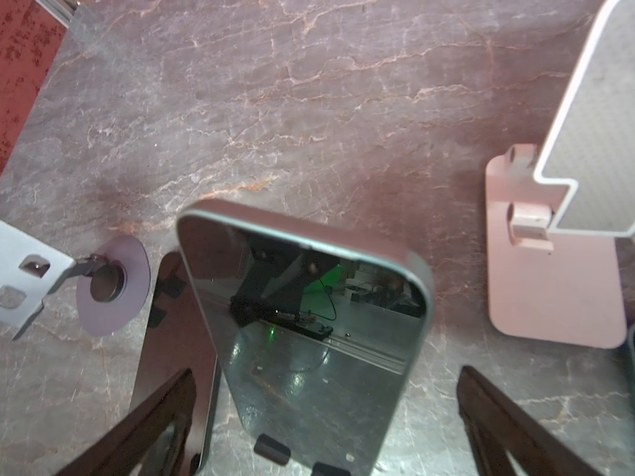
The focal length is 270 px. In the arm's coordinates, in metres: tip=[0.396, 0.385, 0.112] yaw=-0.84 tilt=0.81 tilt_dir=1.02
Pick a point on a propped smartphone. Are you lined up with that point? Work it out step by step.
Propped smartphone: at (304, 329)
Spot straight below the gripper: (318, 383)
Gap right in the image ≈ 0.003 m
Gap up in the image ≈ 0.018 m
Image right, in the arm's axes = (cos(yaw), sin(yaw)) = (cos(-0.84), sin(-0.84)) = (0.667, -0.745)
Image up, in the arm's axes = (-sin(yaw), cos(yaw)) = (0.745, 0.667)
Move = gap right × image right + gap up × image up = 0.003 × (0.667, -0.745) + 0.018 × (0.745, 0.667) = (0.015, 0.010) m
Target = tip + move = (0.396, 0.385) + (0.015, 0.010) = (0.411, 0.395) m
Length of the move = √(0.015² + 0.010²) = 0.018 m
Lined up (within 0.02 m)? 0.018 < 0.02, so yes
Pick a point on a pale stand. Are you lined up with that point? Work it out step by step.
Pale stand: at (552, 288)
Spot straight below the gripper: (318, 383)
Gap right in the image ≈ 0.117 m
Gap up in the image ≈ 0.036 m
Image right, in the arm's axes = (cos(yaw), sin(yaw)) = (cos(-0.84), sin(-0.84)) = (0.667, -0.745)
Image up, in the arm's axes = (-sin(yaw), cos(yaw)) = (0.745, 0.667)
Move = gap right × image right + gap up × image up = 0.117 × (0.667, -0.745) + 0.036 × (0.745, 0.667) = (0.105, -0.063) m
Target = tip + move = (0.396, 0.385) + (0.105, -0.063) = (0.501, 0.322) m
Length of the move = √(0.105² + (-0.063)²) = 0.122 m
Lined up (within 0.02 m)? 0.122 ≥ 0.02, so no
